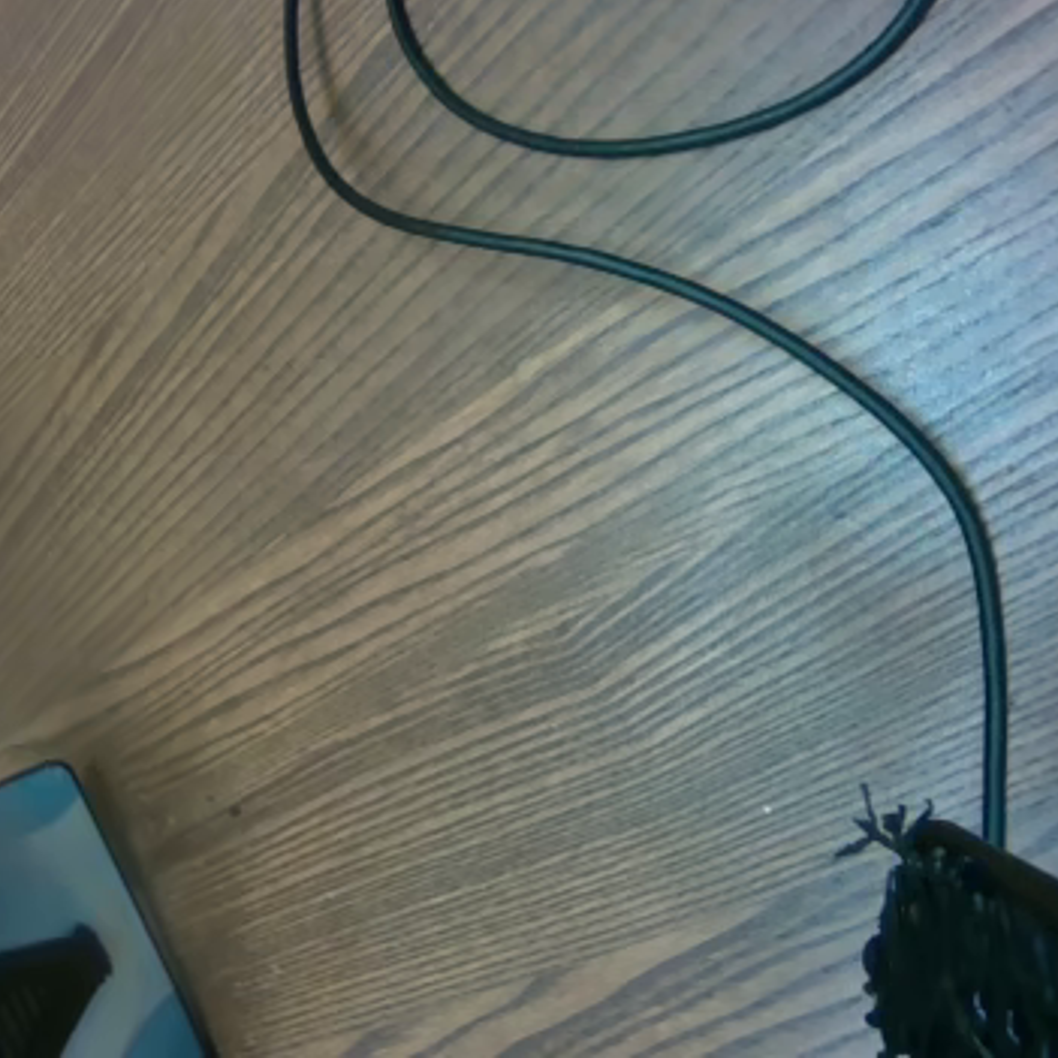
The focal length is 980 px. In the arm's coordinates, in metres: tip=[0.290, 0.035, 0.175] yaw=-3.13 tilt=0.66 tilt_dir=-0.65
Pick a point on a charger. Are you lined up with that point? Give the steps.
Charger: at (969, 532)
Going straight down, the gripper lands at: (801, 622)
Gap right in the picture ≈ 0.037 m
Gap up in the picture ≈ 0.025 m
Picture right, in the arm's axes = (cos(yaw), sin(yaw)) = (cos(-3.13), sin(-3.13)) = (-1.000, -0.012)
Picture up, in the arm's axes = (-sin(yaw), cos(yaw)) = (0.012, -1.000)
Move = gap right * picture right + gap up * picture up = 0.037 * (-1.000, -0.012) + 0.025 * (0.012, -1.000) = (-0.037, -0.025) m
New position = tip + move = (0.290, 0.035) + (-0.037, -0.025) = (0.253, 0.010) m
Length of the move = sqrt((-0.037)^2 + (-0.025)^2) = 0.045 m
Lined up (within 0.02 m)? 0.045 >= 0.02, so no
